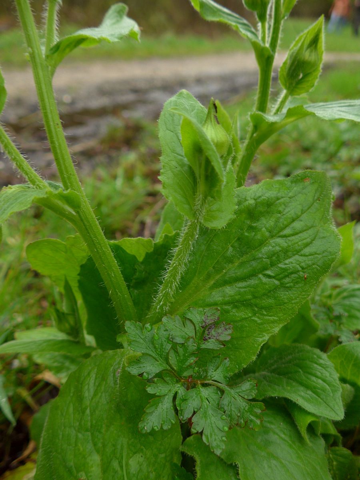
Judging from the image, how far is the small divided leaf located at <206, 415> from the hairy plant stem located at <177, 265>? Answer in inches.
approximately 2.4 inches
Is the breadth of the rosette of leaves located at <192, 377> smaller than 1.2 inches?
nope
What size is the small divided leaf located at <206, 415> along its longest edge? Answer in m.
approximately 0.025 metres
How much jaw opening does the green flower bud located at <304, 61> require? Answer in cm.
approximately 1.5 centimetres
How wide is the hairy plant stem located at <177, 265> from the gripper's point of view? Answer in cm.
approximately 0.7 centimetres
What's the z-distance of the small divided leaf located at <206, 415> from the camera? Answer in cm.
approximately 22.2 centimetres
